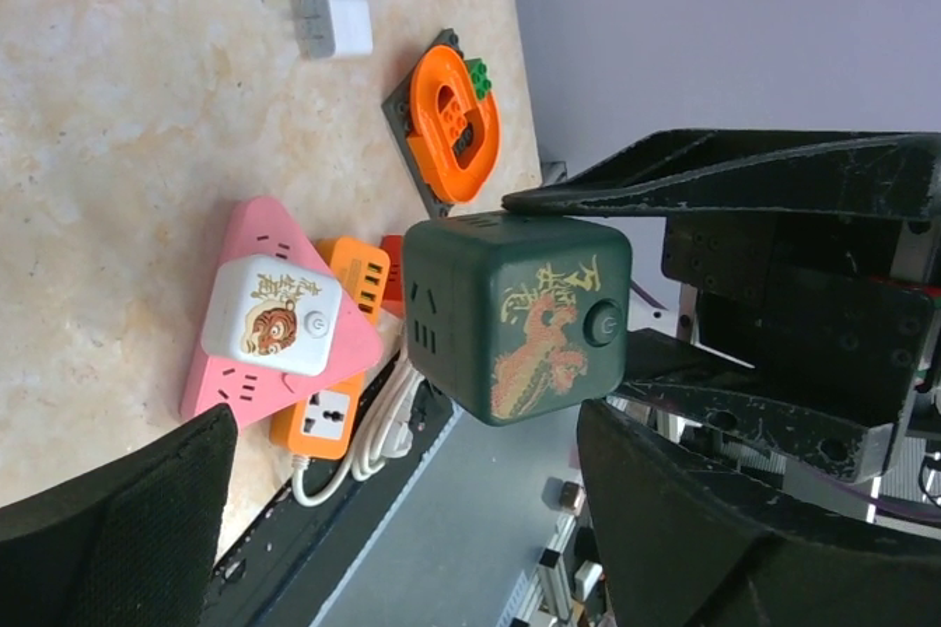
Input: Pushing the pink power strip over toward the dark green cube plug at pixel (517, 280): left or right, camera view?
Output: right
Input: Reading the objects left to right like words in a sentence, does the dark green cube plug come after or before the pink power strip?
Output: after
